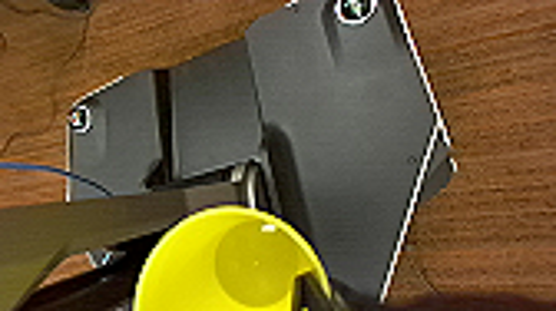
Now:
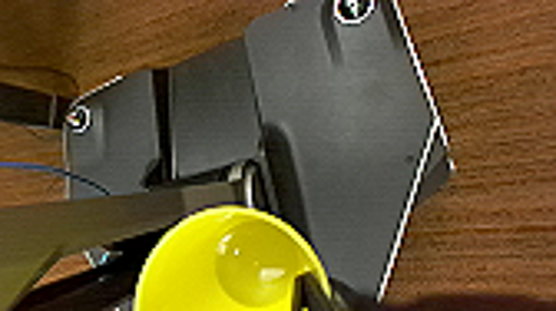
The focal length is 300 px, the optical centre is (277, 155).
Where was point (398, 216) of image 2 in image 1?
[402, 215]
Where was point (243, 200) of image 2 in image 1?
[246, 200]
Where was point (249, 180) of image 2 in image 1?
[252, 180]
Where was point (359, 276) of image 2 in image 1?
[360, 276]
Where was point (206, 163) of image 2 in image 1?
[209, 164]
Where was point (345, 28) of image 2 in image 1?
[347, 28]
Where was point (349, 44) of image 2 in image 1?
[351, 44]
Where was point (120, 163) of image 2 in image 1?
[122, 164]
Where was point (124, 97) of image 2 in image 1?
[125, 97]
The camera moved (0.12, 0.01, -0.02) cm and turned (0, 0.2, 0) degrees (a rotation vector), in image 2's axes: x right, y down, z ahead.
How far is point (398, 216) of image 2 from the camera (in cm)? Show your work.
Same point in image 1: (402, 215)
Lens distortion: small
With the camera's turn undone = (402, 215) rotated by (0, -0.2, 0) degrees = (401, 215)
Shift in x = 401 - 398 = 3 px, too small to triangulate
Estimated depth ≈ 36.7 cm
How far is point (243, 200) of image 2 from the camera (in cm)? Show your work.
Same point in image 1: (246, 200)
Lens distortion: small
With the camera's turn undone = (246, 200) rotated by (0, -0.2, 0) degrees = (245, 200)
Shift in x = 245 - 243 = 2 px, too small to triangulate
Estimated depth ≈ 34.7 cm
